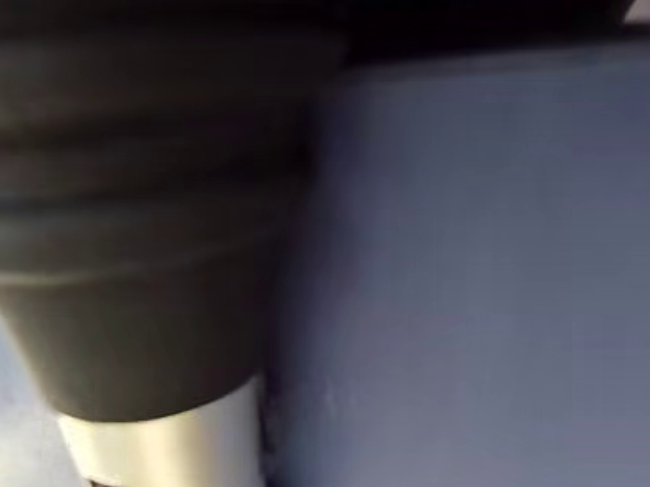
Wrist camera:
How long would a straight line from the spot at column 440, row 315 to the spot at column 75, row 373 be in cm? Just the number.
5.2
In this picture, how far from the camera is the spot at column 259, row 149 in cm? Just the number.
6.4
Compute the depth of the spot at column 440, row 315 in camera coordinates. In cm, please. Just the number.
7.1
How far away from the viewer does the spot at column 458, row 163 sit in cm? Just the number.
6.7
How far is the spot at column 75, row 373 from me, looking through this camera in cm? Just the number.
6.9
Find the distance between the spot at column 355, row 78 and the camera. In cm, please. Just the number.
7.0
How much is the distance from the spot at column 355, row 78 to the spot at column 458, row 163 in cm? Just the number.
1.8
